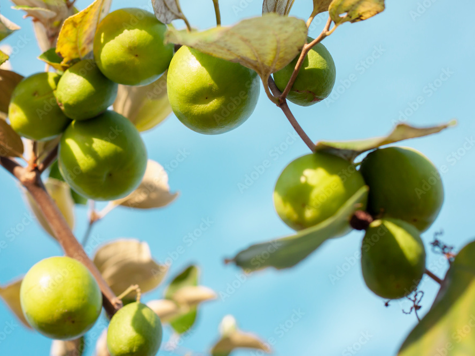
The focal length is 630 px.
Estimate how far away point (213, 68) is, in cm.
19.6
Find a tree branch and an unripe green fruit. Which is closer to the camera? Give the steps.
Tree branch: at (291, 116), depth ~ 17.5 cm
Unripe green fruit: at (211, 92), depth ~ 19.8 cm
Depths: 17.5 < 19.8
Answer: tree branch
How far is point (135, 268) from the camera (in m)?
0.29
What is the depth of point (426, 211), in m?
0.17
